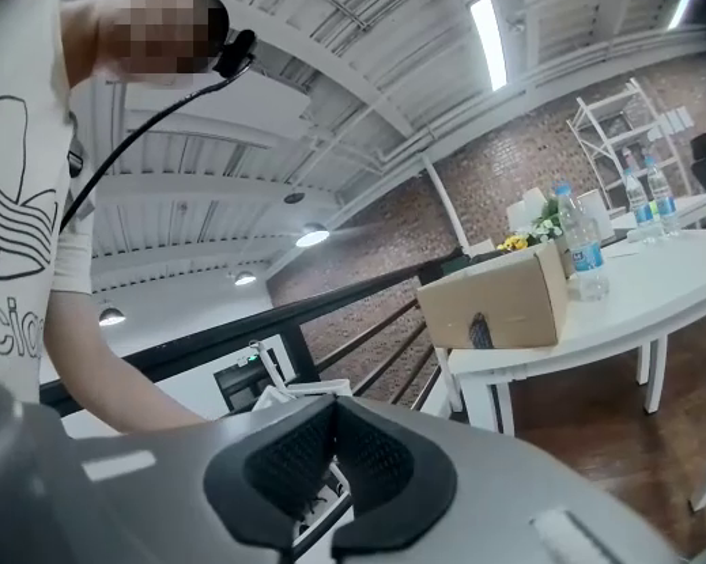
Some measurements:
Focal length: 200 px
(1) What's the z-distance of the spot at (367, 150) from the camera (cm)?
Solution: Approximately 285.9 centimeters.
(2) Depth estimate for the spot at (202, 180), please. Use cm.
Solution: 201.5 centimeters or so.
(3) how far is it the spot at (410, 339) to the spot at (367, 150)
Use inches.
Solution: It's about 114.0 inches.
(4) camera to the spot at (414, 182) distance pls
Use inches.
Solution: Somewhere near 126.0 inches.
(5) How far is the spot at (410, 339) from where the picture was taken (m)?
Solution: 1.119 meters, roughly.
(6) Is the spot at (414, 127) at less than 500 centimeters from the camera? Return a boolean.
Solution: True
